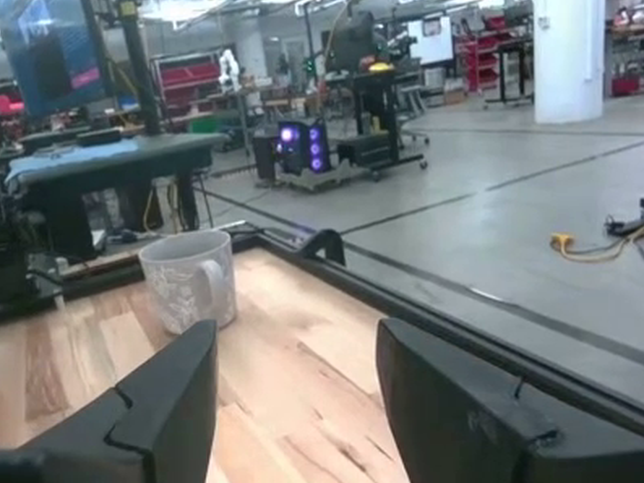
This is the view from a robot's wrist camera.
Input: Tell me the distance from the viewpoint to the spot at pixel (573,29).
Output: The camera is 500.8 cm from the spot at pixel (573,29).
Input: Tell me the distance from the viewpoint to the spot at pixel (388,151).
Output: The camera is 488.4 cm from the spot at pixel (388,151).
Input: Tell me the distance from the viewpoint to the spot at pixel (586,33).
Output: The camera is 498.4 cm from the spot at pixel (586,33).
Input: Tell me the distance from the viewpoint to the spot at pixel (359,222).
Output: The camera is 368.1 cm from the spot at pixel (359,222).
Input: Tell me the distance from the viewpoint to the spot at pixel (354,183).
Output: The camera is 476.4 cm from the spot at pixel (354,183).
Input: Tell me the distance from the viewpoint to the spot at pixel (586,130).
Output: The camera is 548.6 cm from the spot at pixel (586,130).
